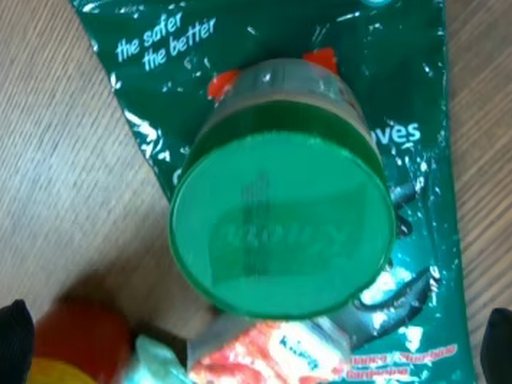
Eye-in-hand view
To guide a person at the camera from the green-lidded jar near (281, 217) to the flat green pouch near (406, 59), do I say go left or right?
right
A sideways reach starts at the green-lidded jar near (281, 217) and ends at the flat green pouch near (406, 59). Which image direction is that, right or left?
right
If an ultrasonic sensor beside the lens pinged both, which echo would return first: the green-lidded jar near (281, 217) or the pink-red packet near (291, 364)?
the green-lidded jar
